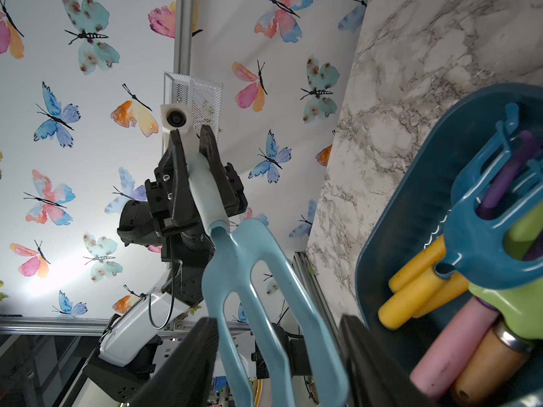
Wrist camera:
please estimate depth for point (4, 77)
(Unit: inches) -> 20.8 in
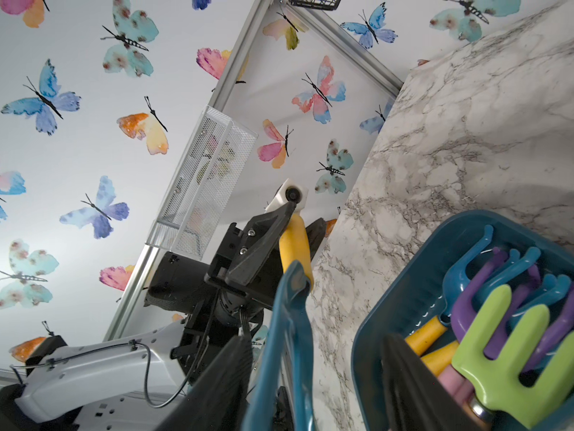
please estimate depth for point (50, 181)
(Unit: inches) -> 23.7 in
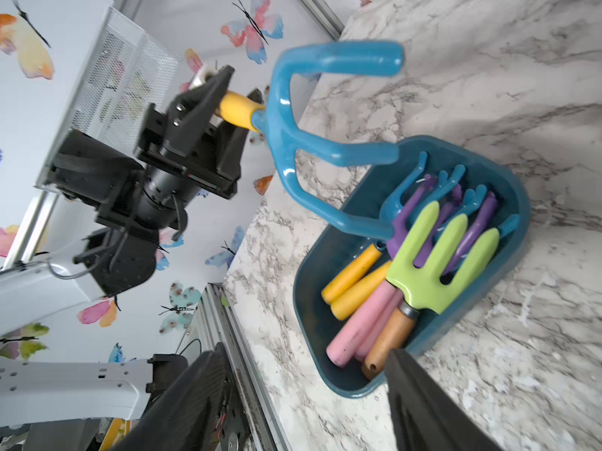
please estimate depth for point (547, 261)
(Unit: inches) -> 8.4 in
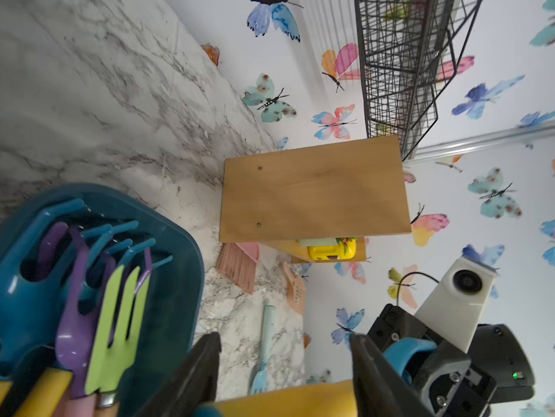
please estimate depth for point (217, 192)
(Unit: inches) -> 16.4 in
